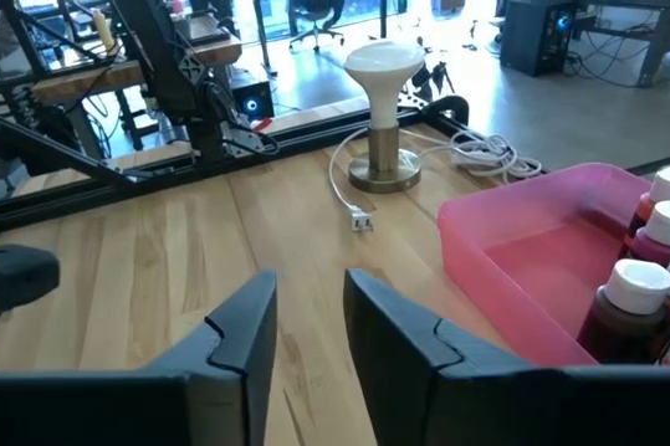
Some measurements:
Prompt: To end up at the pink bottle at pixel x=656, y=240, does the pink tray at pixel x=532, y=231 have to move farther from the camera or closer to it?
Response: Closer

Prompt: To bring the dark-and-orange banded bottle at pixel x=664, y=190 to the pink tray at pixel x=532, y=231, is the motion to the right or to the left in the image?
Response: Left

Prompt: In this photo, is the gripper on the left or the right side of the pink bottle at pixel x=656, y=240?
Response: Left

